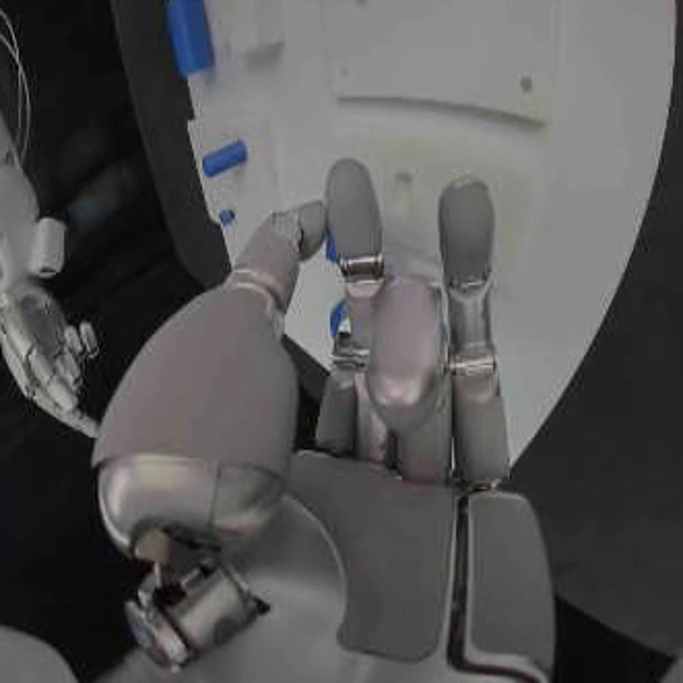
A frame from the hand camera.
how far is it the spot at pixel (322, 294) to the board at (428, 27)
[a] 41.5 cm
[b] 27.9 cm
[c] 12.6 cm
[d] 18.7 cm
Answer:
d
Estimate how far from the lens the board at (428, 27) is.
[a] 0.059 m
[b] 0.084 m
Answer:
b
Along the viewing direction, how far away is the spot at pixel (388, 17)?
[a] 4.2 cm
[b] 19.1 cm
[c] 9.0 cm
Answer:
c
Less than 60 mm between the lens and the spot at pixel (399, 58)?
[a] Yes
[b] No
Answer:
b
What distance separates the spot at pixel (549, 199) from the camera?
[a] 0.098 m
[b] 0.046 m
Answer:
a
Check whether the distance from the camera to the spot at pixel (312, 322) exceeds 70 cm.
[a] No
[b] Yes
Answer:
a
